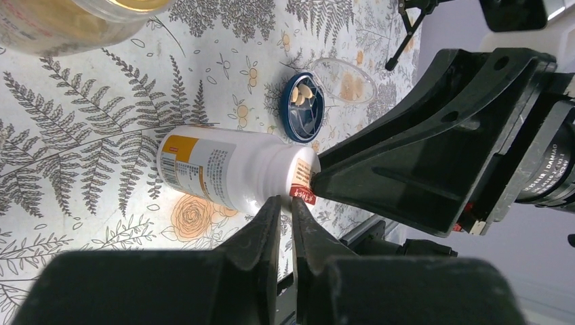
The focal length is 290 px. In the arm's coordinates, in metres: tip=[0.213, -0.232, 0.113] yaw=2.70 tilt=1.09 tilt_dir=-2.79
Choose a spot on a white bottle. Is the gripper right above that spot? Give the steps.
White bottle: at (234, 167)
Where the gripper would land: (255, 195)
Gap right in the image ≈ -0.006 m
Gap up in the image ≈ 0.015 m
Image right, in the arm's axes = (cos(yaw), sin(yaw)) = (cos(2.70), sin(2.70)) = (-0.904, 0.427)
Image up, in the arm's axes = (-sin(yaw), cos(yaw)) = (-0.427, -0.904)
Move = gap right × image right + gap up × image up = -0.006 × (-0.904, 0.427) + 0.015 × (-0.427, -0.904) = (-0.001, -0.016) m
New position = tip + move = (0.213, -0.232) + (-0.001, -0.016) = (0.212, -0.248) m
Distance to move = √((-0.001)² + (-0.016)²) = 0.016 m
Lined up (within 0.02 m)? 0.016 < 0.02, so yes
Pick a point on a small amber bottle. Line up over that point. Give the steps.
Small amber bottle: at (49, 27)
Where the gripper would land: (255, 195)
Gap right in the image ≈ -0.077 m
Gap up in the image ≈ 0.074 m
Image right, in the arm's axes = (cos(yaw), sin(yaw)) = (cos(2.70), sin(2.70)) = (-0.904, 0.427)
Image up, in the arm's axes = (-sin(yaw), cos(yaw)) = (-0.427, -0.904)
Move = gap right × image right + gap up × image up = -0.077 × (-0.904, 0.427) + 0.074 × (-0.427, -0.904) = (0.038, -0.100) m
New position = tip + move = (0.213, -0.232) + (0.038, -0.100) = (0.251, -0.332) m
Distance to move = √(0.038² + (-0.100)²) = 0.107 m
Lined up before the move (within 0.02 m)? 0.107 ≥ 0.02, so no
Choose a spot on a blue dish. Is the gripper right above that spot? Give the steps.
Blue dish: at (302, 118)
Where the gripper would land: (255, 195)
Gap right in the image ≈ 0.155 m
Gap up in the image ≈ 0.037 m
Image right, in the arm's axes = (cos(yaw), sin(yaw)) = (cos(2.70), sin(2.70)) = (-0.904, 0.427)
Image up, in the arm's axes = (-sin(yaw), cos(yaw)) = (-0.427, -0.904)
Move = gap right × image right + gap up × image up = 0.155 × (-0.904, 0.427) + 0.037 × (-0.427, -0.904) = (-0.156, 0.033) m
New position = tip + move = (0.213, -0.232) + (-0.156, 0.033) = (0.057, -0.199) m
Distance to move = √((-0.156)² + 0.033²) = 0.159 m
Lined up (within 0.02 m)? 0.159 ≥ 0.02, so no
